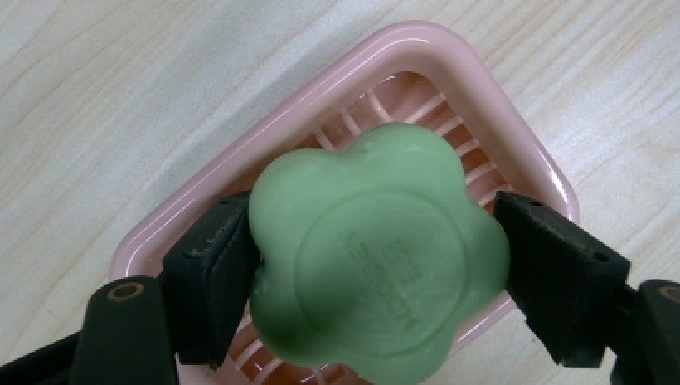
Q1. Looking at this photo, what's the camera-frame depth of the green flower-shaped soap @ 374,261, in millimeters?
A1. about 72 mm

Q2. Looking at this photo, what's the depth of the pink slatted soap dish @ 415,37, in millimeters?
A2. about 99 mm

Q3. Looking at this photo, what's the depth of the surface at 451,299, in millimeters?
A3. about 73 mm

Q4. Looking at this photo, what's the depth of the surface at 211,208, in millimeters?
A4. about 97 mm

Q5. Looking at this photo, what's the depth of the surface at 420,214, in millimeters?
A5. about 72 mm

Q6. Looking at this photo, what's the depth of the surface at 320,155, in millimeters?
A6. about 76 mm

